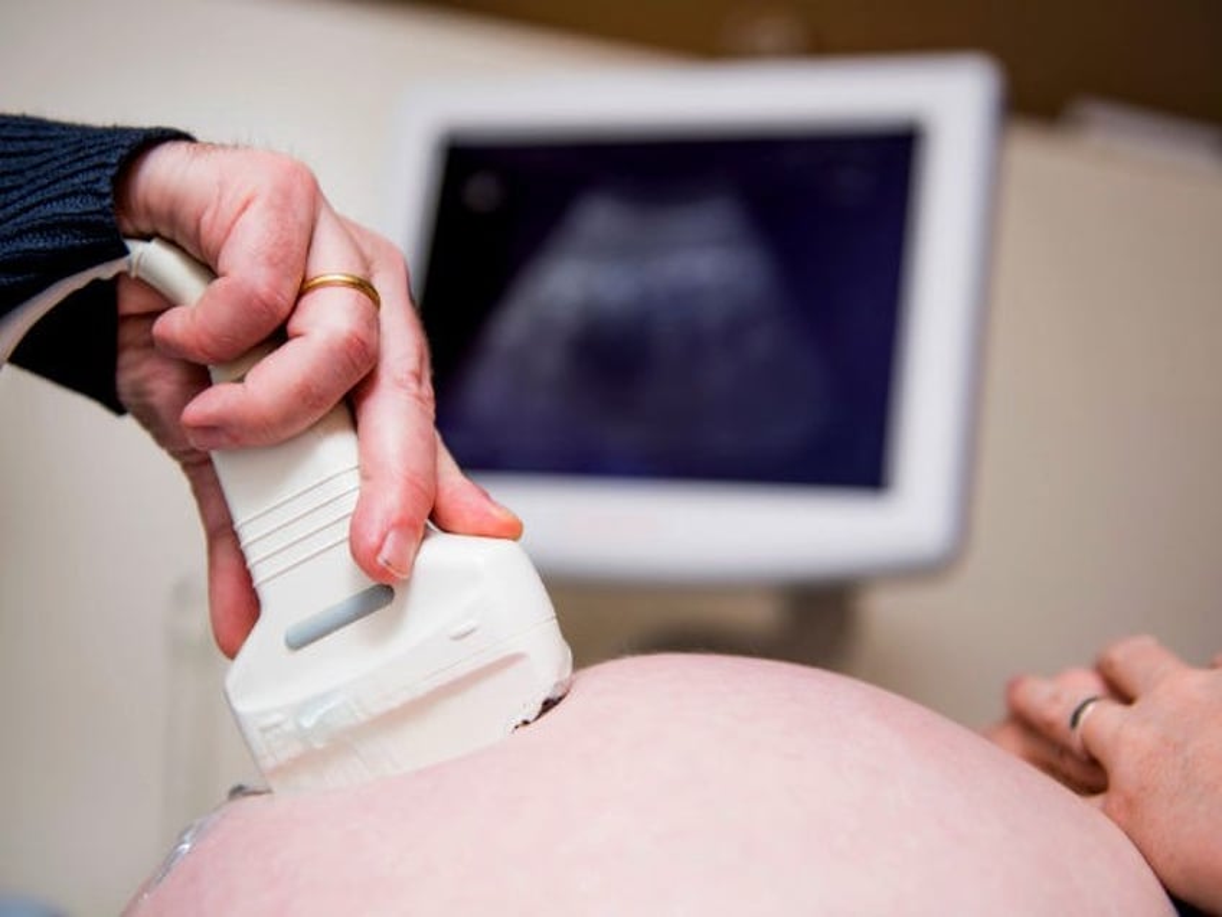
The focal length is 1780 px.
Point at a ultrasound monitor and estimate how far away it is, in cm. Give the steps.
Location: (711, 307)
Edges: (412, 264), (974, 351)
Size in the image = sqrt((974 - 412)^2 + (351 - 264)^2) = 569 px
True size: about 37.0 cm
Depth = focal length * true size / size in the image = 1780 * 37.0 / 569 = 115.7 cm
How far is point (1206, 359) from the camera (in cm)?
143.9
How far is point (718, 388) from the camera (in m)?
1.152
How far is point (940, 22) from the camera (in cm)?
137.5
